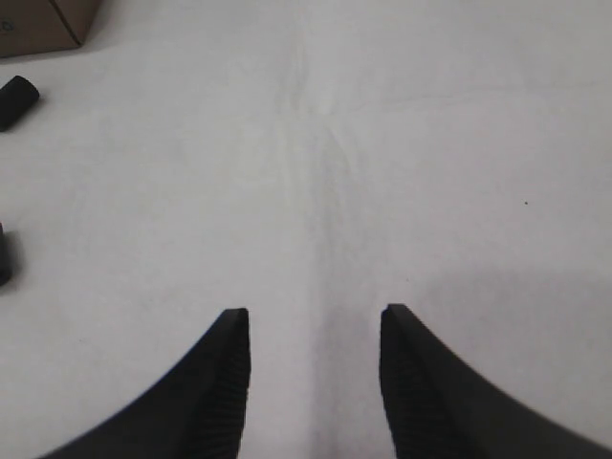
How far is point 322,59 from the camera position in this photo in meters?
0.309

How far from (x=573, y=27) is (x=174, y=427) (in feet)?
1.087

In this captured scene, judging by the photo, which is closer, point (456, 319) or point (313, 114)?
point (456, 319)

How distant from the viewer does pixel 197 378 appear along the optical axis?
0.086 m

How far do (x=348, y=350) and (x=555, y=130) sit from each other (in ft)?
0.532

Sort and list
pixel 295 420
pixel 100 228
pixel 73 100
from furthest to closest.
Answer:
pixel 73 100, pixel 100 228, pixel 295 420

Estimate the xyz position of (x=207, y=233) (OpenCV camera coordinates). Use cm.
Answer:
(-5.2, 1.2, 23.4)

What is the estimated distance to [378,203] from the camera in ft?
0.768

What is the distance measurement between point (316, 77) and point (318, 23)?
0.060 metres

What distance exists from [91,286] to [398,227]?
5.83 inches

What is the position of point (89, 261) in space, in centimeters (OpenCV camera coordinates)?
(-10.9, 2.6, 23.1)

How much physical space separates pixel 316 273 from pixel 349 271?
0.049ft

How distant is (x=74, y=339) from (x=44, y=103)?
178 millimetres

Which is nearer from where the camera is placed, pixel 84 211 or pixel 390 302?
pixel 390 302

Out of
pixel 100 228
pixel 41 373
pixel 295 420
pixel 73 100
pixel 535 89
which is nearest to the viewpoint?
pixel 295 420

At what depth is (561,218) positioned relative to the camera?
21.7 centimetres

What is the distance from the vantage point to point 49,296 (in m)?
0.221

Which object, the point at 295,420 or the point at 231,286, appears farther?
the point at 231,286

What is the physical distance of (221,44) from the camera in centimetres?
33.1

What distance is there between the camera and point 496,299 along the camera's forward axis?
0.647 ft

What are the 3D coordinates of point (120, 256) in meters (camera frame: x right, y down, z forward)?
(-0.093, 0.023, 0.231)

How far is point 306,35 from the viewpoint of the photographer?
0.326m

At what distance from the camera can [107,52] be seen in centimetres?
34.0
